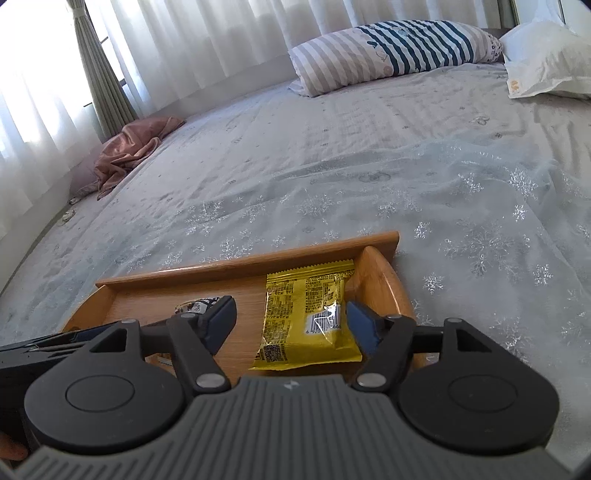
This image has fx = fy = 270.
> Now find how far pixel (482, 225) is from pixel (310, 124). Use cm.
49.0 cm
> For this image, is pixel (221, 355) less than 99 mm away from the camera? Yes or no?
no
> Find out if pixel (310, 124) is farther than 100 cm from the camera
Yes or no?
no
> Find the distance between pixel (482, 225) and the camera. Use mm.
208 mm
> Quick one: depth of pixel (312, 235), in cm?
28.7 cm
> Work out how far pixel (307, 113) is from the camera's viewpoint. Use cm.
69.1 cm
